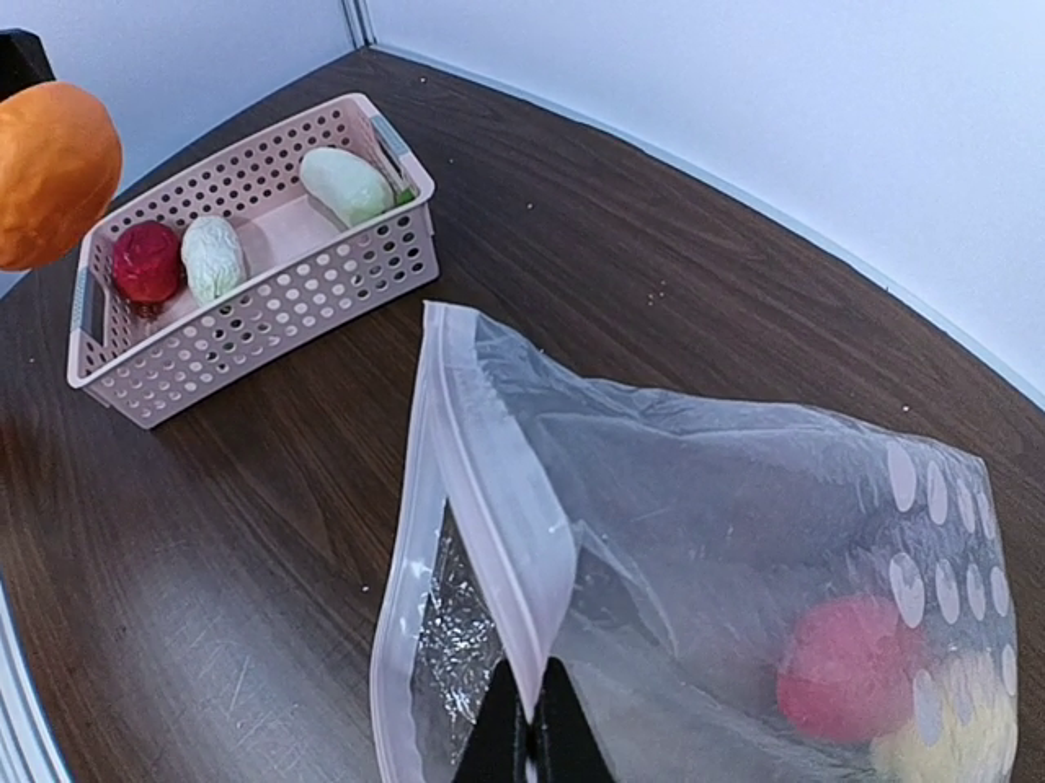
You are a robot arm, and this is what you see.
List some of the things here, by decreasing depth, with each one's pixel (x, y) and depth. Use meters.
- white green vegetable: [353, 190]; 0.409 m
- white green vegetable: [211, 252]; 0.392 m
- red fruit: [147, 268]; 0.385 m
- pink plastic basket: [309, 278]; 0.347 m
- red fruit: [844, 677]; 0.245 m

